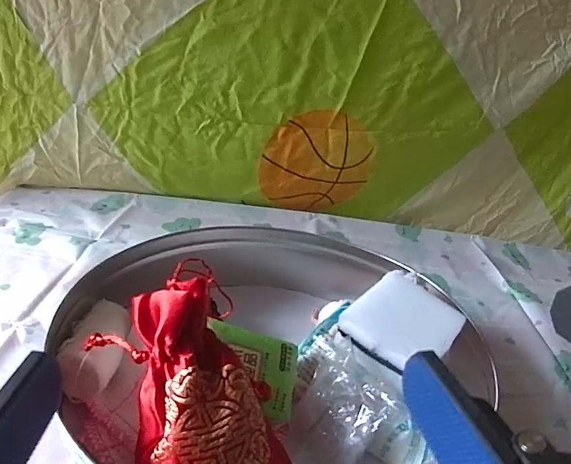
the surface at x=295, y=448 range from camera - 0.214 metres
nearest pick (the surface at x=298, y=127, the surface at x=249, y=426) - The surface at x=249, y=426
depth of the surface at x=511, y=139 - 0.524 metres
